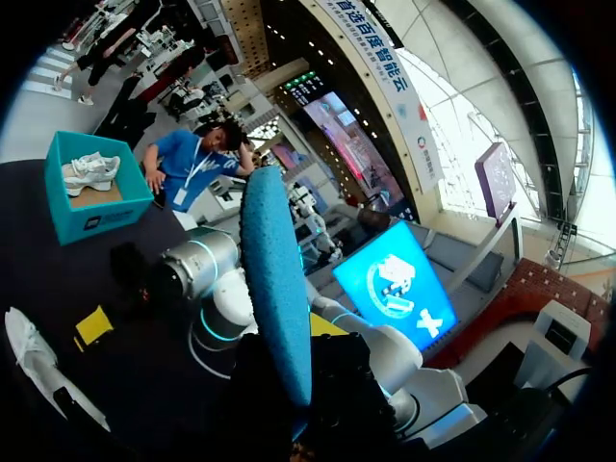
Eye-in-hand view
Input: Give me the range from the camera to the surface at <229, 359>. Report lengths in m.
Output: 0.616 metres
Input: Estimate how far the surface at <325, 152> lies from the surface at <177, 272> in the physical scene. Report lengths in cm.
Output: 599.2 centimetres
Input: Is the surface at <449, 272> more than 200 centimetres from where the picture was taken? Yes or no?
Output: yes
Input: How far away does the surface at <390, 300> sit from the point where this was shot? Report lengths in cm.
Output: 135.2 centimetres
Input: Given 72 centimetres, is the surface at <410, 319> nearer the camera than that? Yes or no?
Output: no
